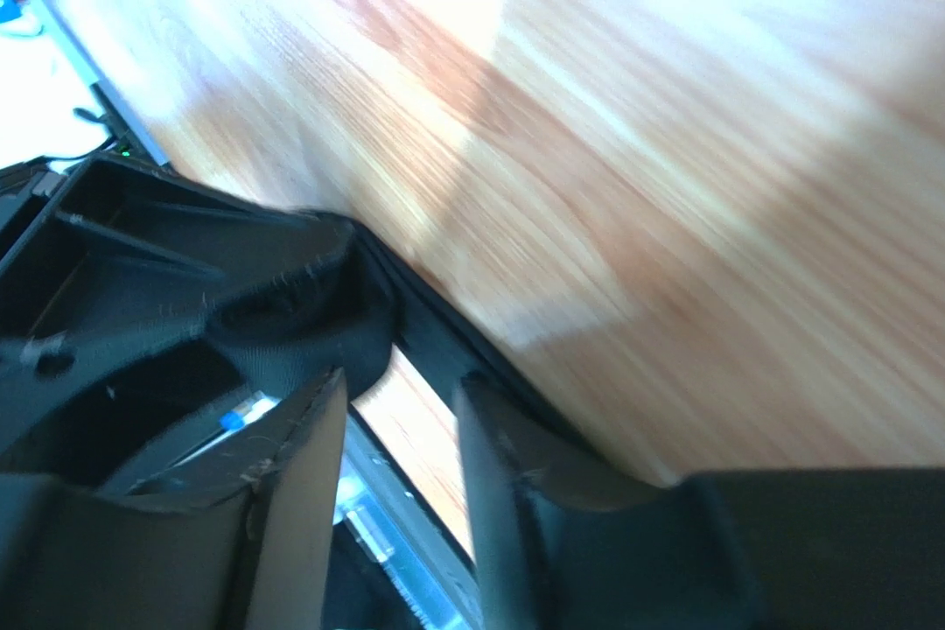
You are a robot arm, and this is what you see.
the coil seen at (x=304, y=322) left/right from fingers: Left 2.6 cm.
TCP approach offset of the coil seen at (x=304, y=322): 1.4 cm.
